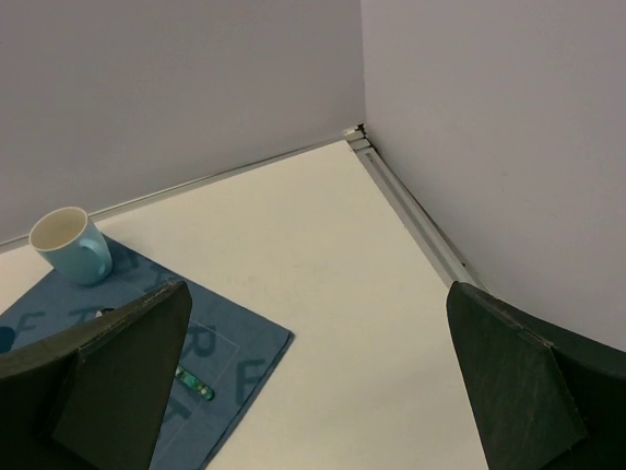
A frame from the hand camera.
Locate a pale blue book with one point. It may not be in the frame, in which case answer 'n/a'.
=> n/a
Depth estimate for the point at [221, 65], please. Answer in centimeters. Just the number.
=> 66.6
